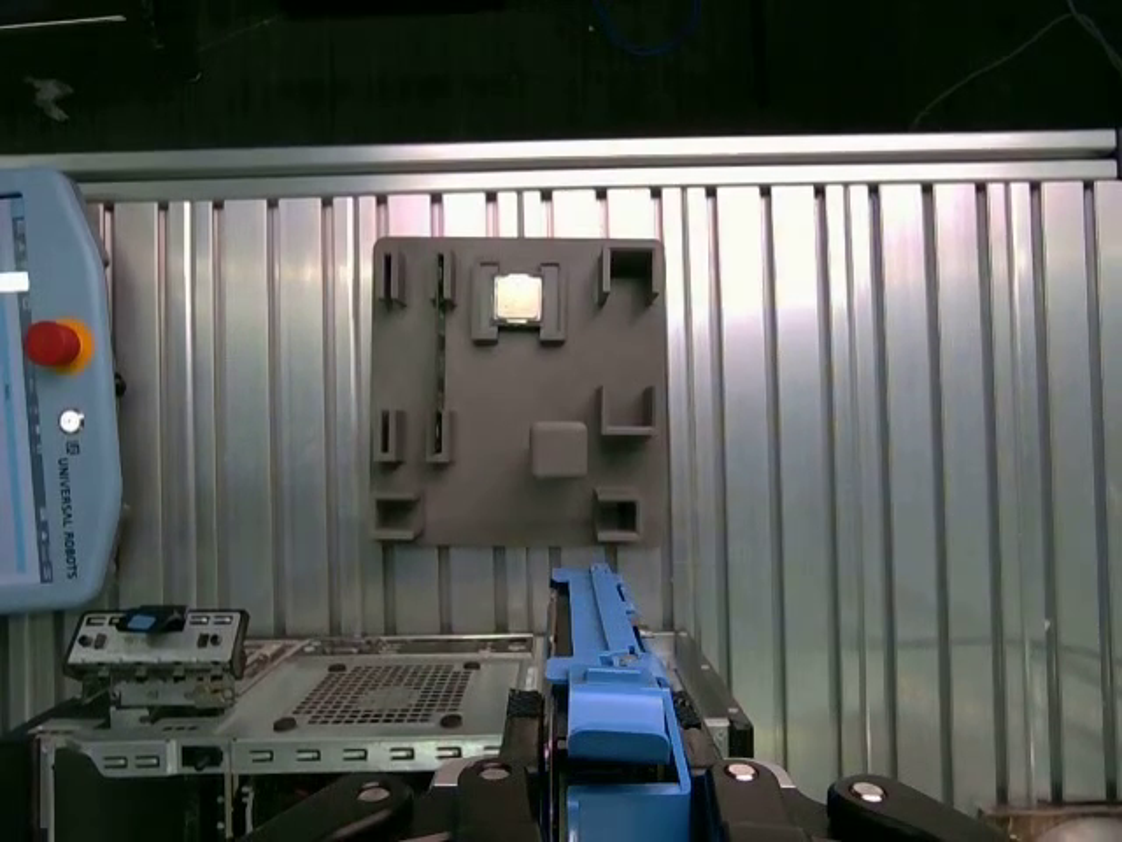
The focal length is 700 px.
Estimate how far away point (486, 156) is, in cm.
50.0
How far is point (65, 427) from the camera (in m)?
0.453
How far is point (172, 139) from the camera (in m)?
1.330
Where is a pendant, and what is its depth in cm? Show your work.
Location: (53, 456)
Opposite edges: (61, 174), (61, 609)
Span in pixels = 609 - 174 = 435 px
Real span ≈ 29.0 cm
Depth = focal length × real span / span in pixels = 700 × 29.0 / 435 = 46.7 cm
